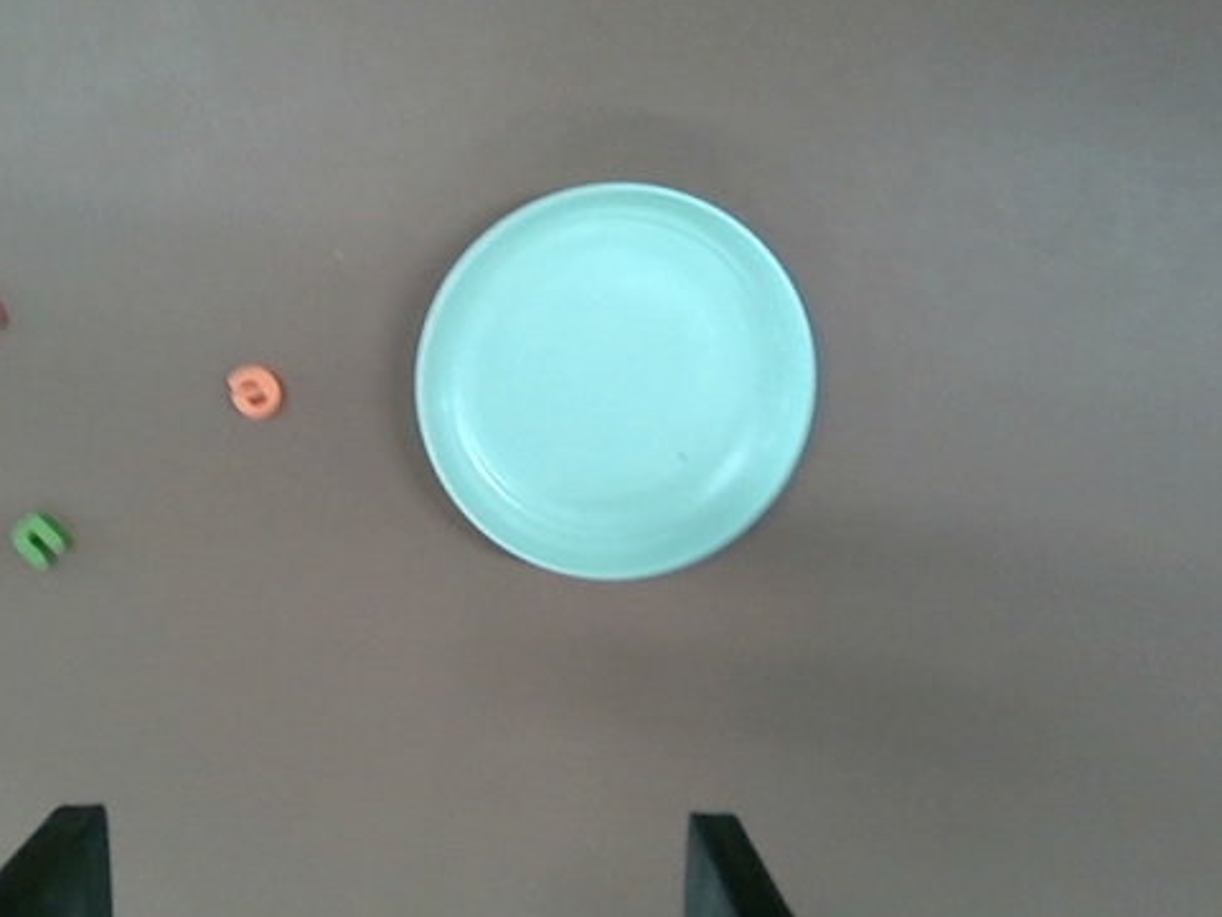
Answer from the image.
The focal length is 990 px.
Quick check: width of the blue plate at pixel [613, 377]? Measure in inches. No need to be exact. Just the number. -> 8
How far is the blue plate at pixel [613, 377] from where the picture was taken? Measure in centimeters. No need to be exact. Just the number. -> 51
